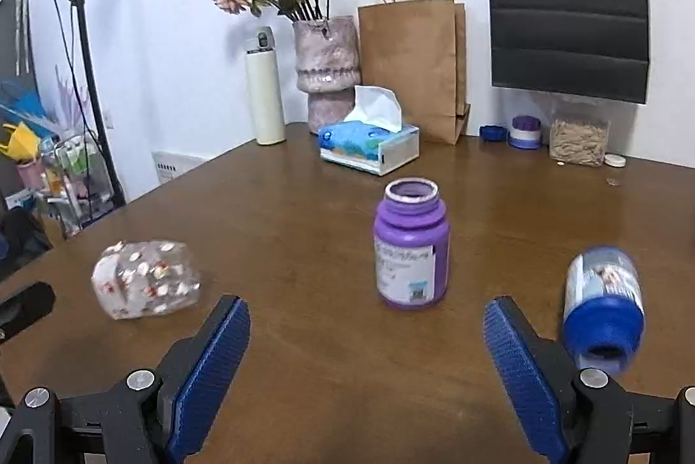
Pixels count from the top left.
To place the tissue box seen at (370,141) at the blue bottle seen at (604,304), the robot would have to move it horizontally to the right in the image.
With respect to the purple bottle seen at (412,250), the blue bottle seen at (604,304) is positioned to the right in the frame.
Looking at the image, the tissue box seen at (370,141) is positioned relative to the purple bottle seen at (412,250) in this vertical direction: up.
Vertical direction of the blue bottle seen at (604,304) from the tissue box seen at (370,141) in the frame: down
Pushing the tissue box seen at (370,141) to the purple bottle seen at (412,250) moves it, in depth from the camera, closer
the blue bottle seen at (604,304) is the destination; in depth from the camera, the tissue box seen at (370,141) goes closer
